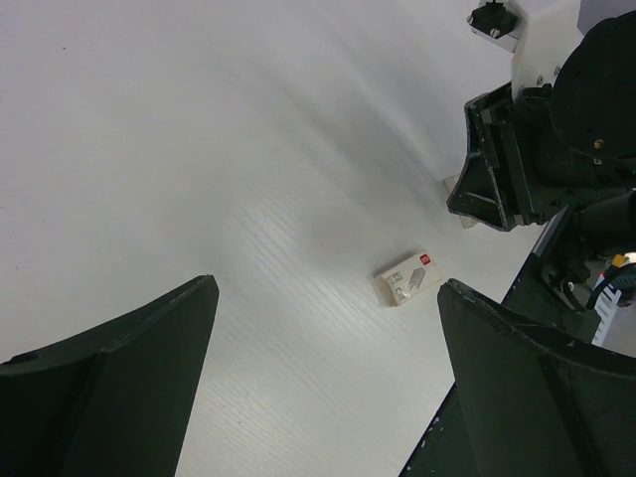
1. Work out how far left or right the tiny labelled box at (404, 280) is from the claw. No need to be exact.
Right: 0.07 m
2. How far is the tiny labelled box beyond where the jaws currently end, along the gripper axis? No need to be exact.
0.10 m
